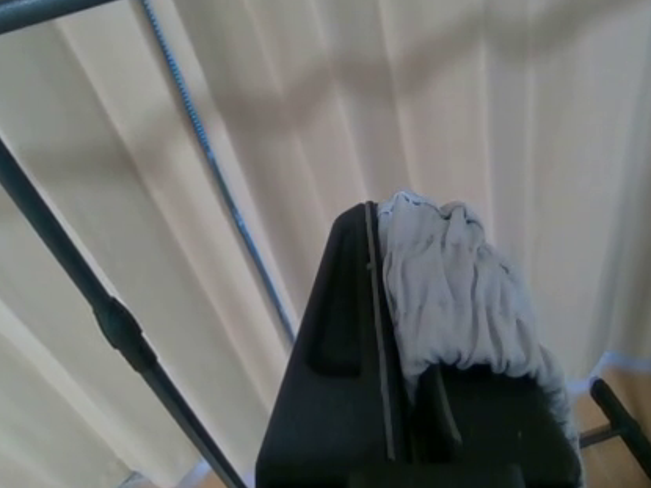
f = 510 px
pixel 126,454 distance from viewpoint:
47.7 in
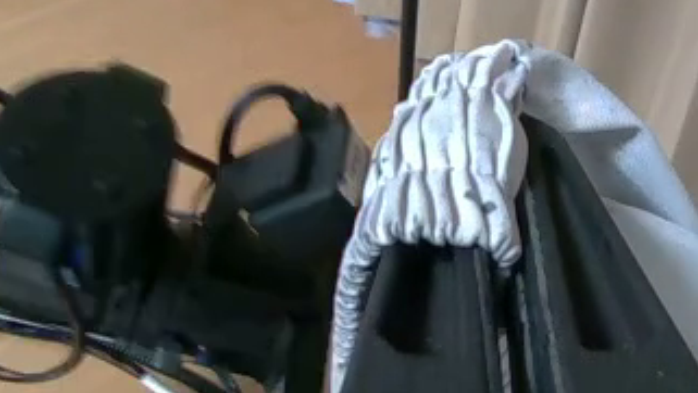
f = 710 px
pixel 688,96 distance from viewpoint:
35.3 in
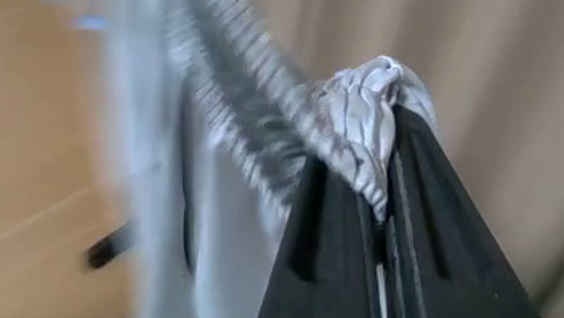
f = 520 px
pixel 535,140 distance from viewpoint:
30.8 in
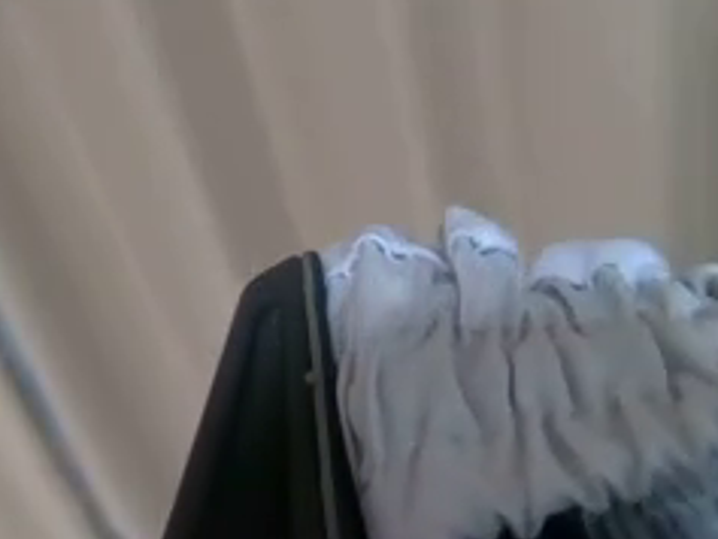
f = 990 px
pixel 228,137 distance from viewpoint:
32.6 in
